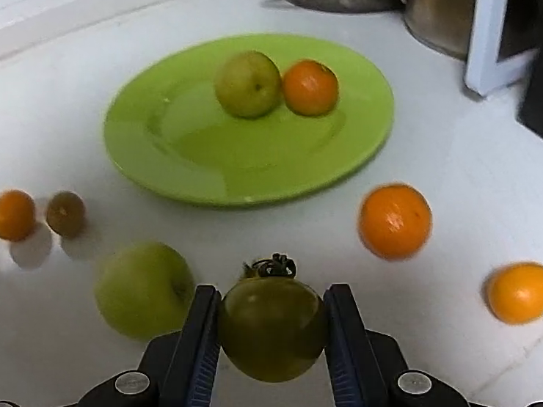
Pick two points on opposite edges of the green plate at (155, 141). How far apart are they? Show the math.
Physical span ~ 21.5 cm
Edge pixels: (104, 145), (393, 96)
Apparent span = sqrt((393 - 104)**2 + (145 - 96)**2) = 293 px
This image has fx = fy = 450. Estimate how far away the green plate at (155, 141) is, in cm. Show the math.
Distance = focal length * physical span / apparent span = 450 * 21.5 / 293 = 33.0 cm
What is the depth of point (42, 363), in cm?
20.5
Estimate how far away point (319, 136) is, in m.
0.318
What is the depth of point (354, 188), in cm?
28.7
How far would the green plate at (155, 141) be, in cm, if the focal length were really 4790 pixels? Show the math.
Distance = focal length * physical span / apparent span = 4790 * 21.5 / 293 = 351.5 cm
